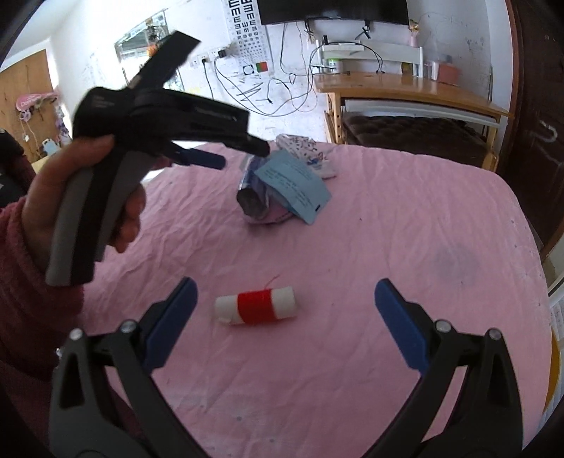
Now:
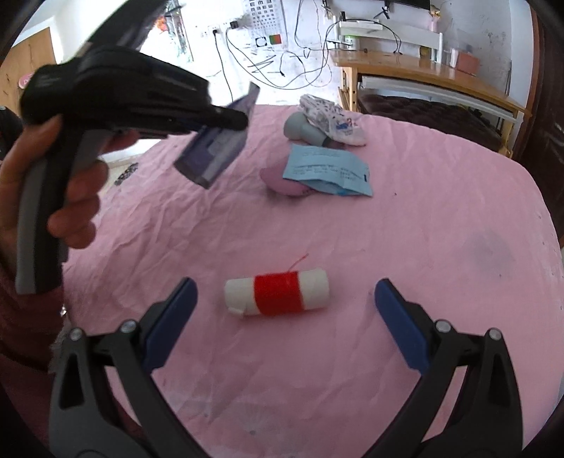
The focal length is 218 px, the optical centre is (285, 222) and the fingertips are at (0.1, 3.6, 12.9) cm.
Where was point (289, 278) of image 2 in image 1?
[264, 294]
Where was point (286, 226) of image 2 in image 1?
[264, 253]
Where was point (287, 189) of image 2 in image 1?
[266, 220]
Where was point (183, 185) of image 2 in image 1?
[179, 219]
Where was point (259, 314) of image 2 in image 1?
[243, 323]
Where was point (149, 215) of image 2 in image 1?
[151, 246]
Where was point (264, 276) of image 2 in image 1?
[245, 293]
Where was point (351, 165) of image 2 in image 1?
[320, 196]
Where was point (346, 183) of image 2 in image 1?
[316, 213]
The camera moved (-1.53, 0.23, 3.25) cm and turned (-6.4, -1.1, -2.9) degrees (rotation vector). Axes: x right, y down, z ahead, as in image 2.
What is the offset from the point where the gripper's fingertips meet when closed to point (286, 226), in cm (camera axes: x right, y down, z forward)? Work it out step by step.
In image 1: (264, 253)
Lens distortion: small
Without the rotation = (264, 253) rotated by (6.4, 1.1, 2.9) degrees = (267, 227)
Disparity in x = 267 - 286 = -19 px
Pixels from centre = 267 - 285 = -18 px
Depth = (focal length * move right - pixels from centre * move ahead) / disparity = (218 * (-1.53) - (-18) * 3.25) / (-19) = (-333.54 - (-58.5)) / (-19) = -275.04 / (-19) = 14.5 cm
Right of the camera = (x - centre x) * depth / focal length = (286 - 285) * 14.5 / 218 = 0.1 cm
Down from the camera = (y - centre y) * depth / focal length = (226 - 222) * 14.5 / 218 = 0.3 cm
From the fingertips = (right, down, depth) - fingertips = (0.1, 0.3, 14.5) - (0.1, 3.6, 12.9) = (0.0, -3.3, 1.6) cm
Between the fingers? no
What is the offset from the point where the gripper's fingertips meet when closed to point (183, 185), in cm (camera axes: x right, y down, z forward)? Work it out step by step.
In image 1: (179, 219)
Lens distortion: small
Without the rotation = (179, 219) rotated by (6.4, 1.1, 2.9) degrees = (184, 189)
Disparity in y = 189 - 185 = 4 px, too small to triangulate
Depth ~ 20.2 cm
Right of the camera ~ -10.4 cm
Down from the camera ~ -3.8 cm
From the fingertips = (right, down, depth) - fingertips = (-10.4, -3.8, 20.2) - (0.1, 3.6, 12.9) = (-10.5, -7.4, 7.3) cm
Between the fingers? no
